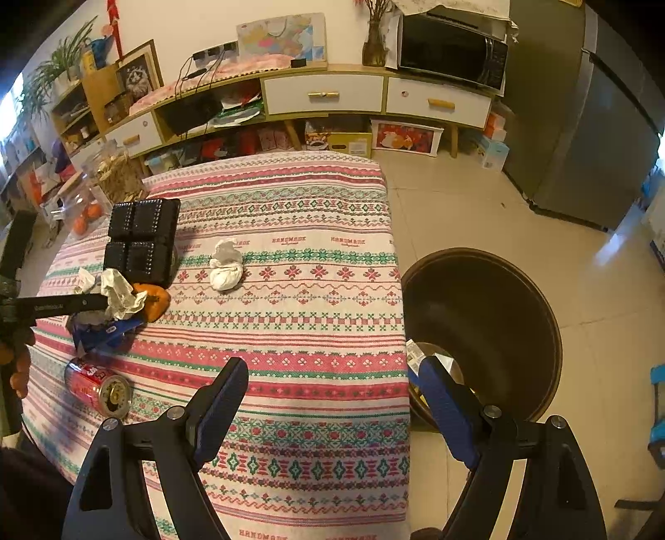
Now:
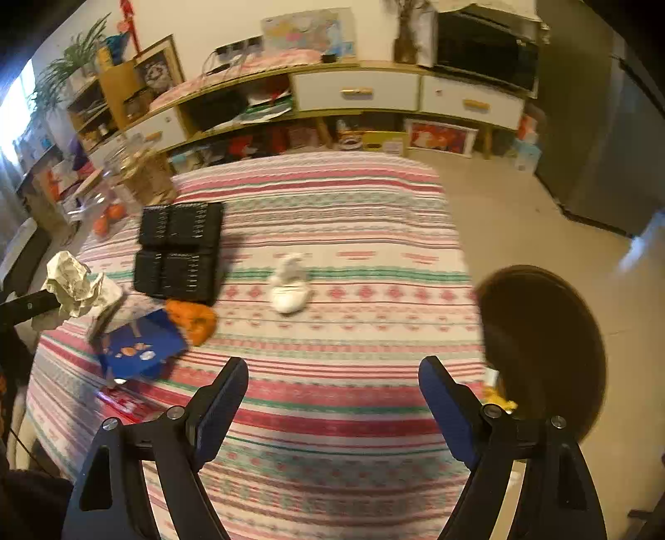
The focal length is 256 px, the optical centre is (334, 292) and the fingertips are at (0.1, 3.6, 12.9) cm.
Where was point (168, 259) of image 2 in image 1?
[131, 248]
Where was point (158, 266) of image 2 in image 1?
[123, 255]
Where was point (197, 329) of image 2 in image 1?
[152, 306]
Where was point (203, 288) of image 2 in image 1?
[157, 272]
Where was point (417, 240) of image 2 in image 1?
[348, 226]
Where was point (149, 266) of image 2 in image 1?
[115, 254]
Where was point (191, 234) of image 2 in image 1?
[149, 226]
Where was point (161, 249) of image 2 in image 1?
[125, 240]
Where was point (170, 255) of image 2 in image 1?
[132, 245]
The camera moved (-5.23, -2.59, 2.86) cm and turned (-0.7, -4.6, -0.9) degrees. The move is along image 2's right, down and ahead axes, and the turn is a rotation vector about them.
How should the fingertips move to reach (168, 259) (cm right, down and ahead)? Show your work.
Same point in image 1: (131, 248)
Lens distortion: too large to triangulate
Depth ≈ 22.1 cm
Right of the camera ≈ -16.9 cm
Down from the camera ≈ -3.4 cm
From the fingertips = (right, down, depth) - fingertips = (-16.9, -3.4, 22.1) - (0.1, 3.6, 12.9) = (-17.0, -7.0, 9.2) cm
Would the fingertips close on that exact spot? no
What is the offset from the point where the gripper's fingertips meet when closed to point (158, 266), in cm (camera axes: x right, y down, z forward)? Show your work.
Same point in image 1: (123, 255)
Lens distortion: too large to triangulate
Depth ≈ 22.2 cm
Right of the camera ≈ -18.5 cm
Down from the camera ≈ -2.7 cm
From the fingertips = (right, down, depth) - fingertips = (-18.5, -2.7, 22.2) - (0.1, 3.6, 12.9) = (-18.6, -6.3, 9.3) cm
Would the fingertips close on that exact spot? no
